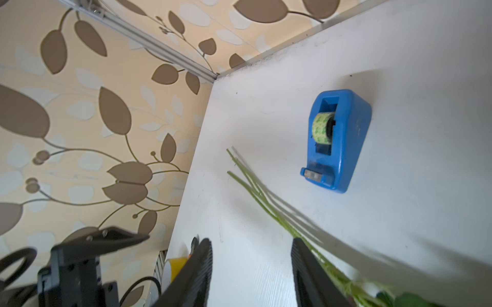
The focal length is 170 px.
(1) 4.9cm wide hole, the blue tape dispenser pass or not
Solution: no
